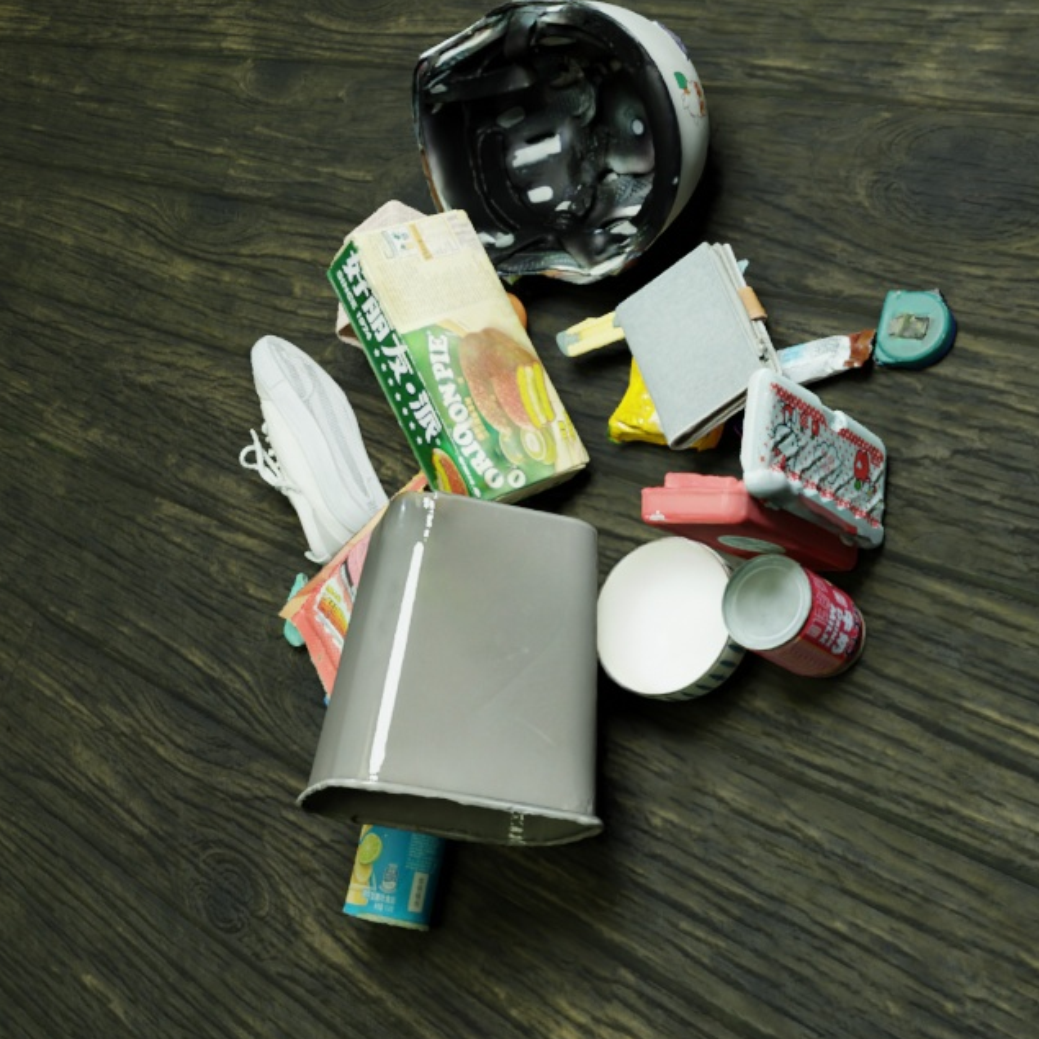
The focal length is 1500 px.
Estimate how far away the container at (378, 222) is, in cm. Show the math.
Edges: (401, 201), (336, 335)
Physical span ≈ 13.5 cm
Span in pixels = √((401 − 336)² + (335 − 201)²) = 149 px
Depth = focal length × physical span / span in pixels = 1500 × 13.5 / 149 = 135.9 cm
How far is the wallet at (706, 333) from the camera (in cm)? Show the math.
Edges: (665, 269), (737, 413)
Physical span ≈ 11.9 cm
Span in pixels = √((737 − 665)² + (413 − 269)²) = 161 px
Depth = focal length × physical span / span in pixels = 1500 × 11.9 / 161 = 110.9 cm
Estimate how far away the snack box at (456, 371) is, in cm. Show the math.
Edges: (373, 218), (527, 497)
Physical span ≈ 25.6 cm
Span in pixels = √((527 − 373)² + (497 − 218)²) = 319 px
Depth = focal length × physical span / span in pixels = 1500 × 25.6 / 319 = 120.4 cm
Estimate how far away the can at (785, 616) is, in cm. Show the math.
Edges: (727, 583), (860, 651)
Physical span ≈ 10.0 cm
Span in pixels = √((860 − 727)² + (651 − 583)²) = 149 px
Depth = focal length × physical span / span in pixels = 1500 × 10.0 / 149 = 100.7 cm
